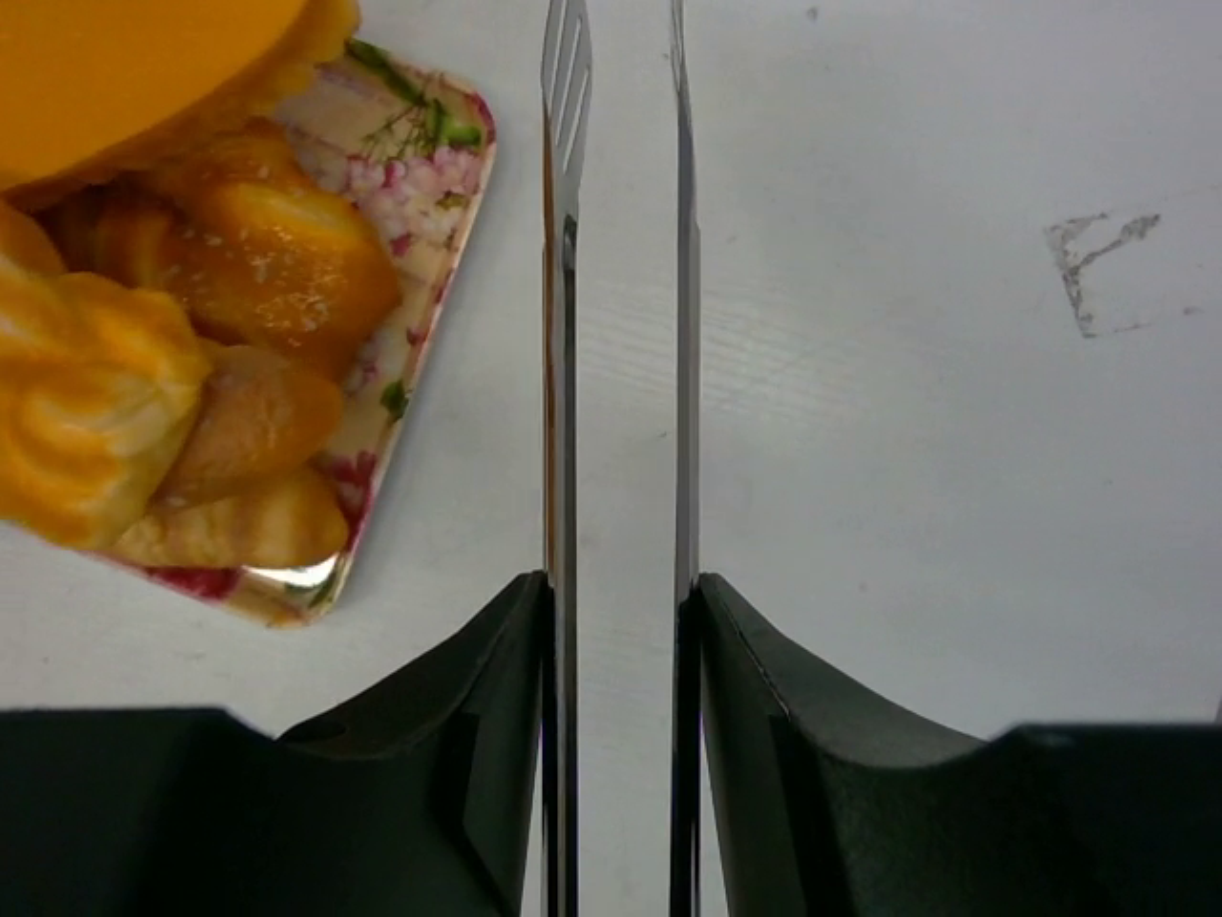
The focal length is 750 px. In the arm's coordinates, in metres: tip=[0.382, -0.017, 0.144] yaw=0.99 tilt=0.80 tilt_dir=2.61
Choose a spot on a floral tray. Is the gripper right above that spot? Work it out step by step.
Floral tray: at (392, 134)
Spot straight below the gripper: (641, 489)
Offset right in the image ≈ -0.091 m
Offset up in the image ≈ 0.130 m
Image right, in the arm's axes = (cos(yaw), sin(yaw)) = (cos(0.99), sin(0.99)) = (0.549, 0.836)
Image up, in the arm's axes = (-sin(yaw), cos(yaw)) = (-0.836, 0.549)
Move = offset right · image right + offset up · image up = -0.091 · (0.549, 0.836) + 0.130 · (-0.836, 0.549) = (-0.159, -0.005) m
New position = tip + move = (0.382, -0.017) + (-0.159, -0.005) = (0.223, -0.022) m
Distance to move = √((-0.159)² + (-0.005)²) = 0.159 m
Lined up (within 0.02 m)? 0.159 ≥ 0.02, so no
